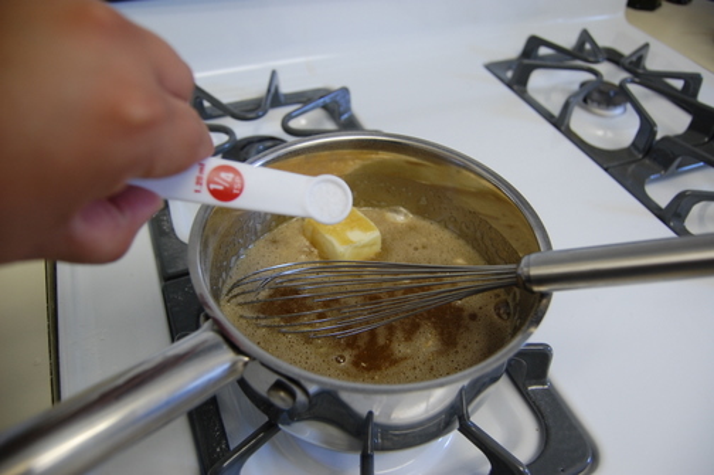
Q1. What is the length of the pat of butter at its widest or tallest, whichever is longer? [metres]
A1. about 0.042 metres

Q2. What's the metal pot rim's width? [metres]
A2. about 0.143 metres

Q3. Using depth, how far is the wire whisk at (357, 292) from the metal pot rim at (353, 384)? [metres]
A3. about 0.083 metres

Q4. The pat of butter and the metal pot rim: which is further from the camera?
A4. the pat of butter

